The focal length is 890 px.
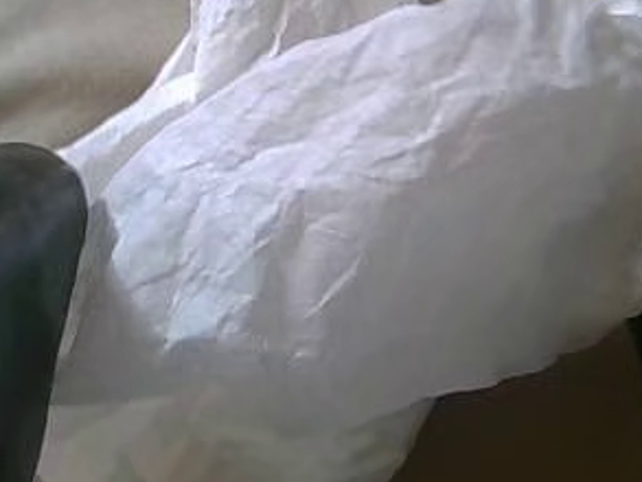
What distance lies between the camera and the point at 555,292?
0.253 ft

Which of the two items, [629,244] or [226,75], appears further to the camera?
[226,75]

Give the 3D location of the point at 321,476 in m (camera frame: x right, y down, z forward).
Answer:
(0.000, 0.025, 0.096)

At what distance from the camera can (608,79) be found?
2.76 inches

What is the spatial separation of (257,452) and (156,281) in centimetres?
2.3

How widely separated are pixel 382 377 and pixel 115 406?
3.0 centimetres

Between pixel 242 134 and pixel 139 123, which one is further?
pixel 139 123

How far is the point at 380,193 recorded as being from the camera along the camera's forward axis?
2.80 inches

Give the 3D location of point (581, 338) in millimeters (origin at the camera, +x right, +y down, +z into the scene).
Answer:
(24, 9, 81)

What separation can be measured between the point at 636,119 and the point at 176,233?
0.042m

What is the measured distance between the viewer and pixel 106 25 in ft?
0.486

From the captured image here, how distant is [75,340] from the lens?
0.294 ft

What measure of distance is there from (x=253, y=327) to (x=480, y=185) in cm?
2.3

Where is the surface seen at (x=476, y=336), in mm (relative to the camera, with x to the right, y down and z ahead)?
(14, 8, 78)

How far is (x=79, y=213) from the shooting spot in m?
0.092

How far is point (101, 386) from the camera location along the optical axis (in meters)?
0.089

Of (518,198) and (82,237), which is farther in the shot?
(82,237)

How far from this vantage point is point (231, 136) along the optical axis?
8.6 centimetres

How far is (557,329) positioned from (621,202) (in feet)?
0.043

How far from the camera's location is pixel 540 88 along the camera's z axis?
0.069 m

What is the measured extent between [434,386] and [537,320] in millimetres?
11
